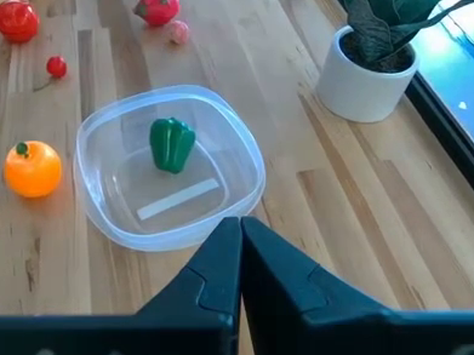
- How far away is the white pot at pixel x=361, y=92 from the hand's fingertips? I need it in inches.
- 15.6 inches.
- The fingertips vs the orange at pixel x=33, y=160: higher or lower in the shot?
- Lower.
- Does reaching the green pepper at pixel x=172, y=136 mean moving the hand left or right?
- Left.
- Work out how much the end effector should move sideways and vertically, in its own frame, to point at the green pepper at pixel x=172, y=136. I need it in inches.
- 1.6 inches to the left / 2.2 inches down.
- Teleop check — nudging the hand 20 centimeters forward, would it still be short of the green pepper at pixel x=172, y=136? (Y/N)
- Y.
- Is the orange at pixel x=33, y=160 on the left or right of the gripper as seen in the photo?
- Left.
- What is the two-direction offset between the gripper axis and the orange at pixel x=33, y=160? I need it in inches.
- 6.8 inches to the left / 2.7 inches down.
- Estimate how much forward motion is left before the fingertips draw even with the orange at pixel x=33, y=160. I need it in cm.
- 25.5 centimeters.
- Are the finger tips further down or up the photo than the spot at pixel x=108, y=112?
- Down.
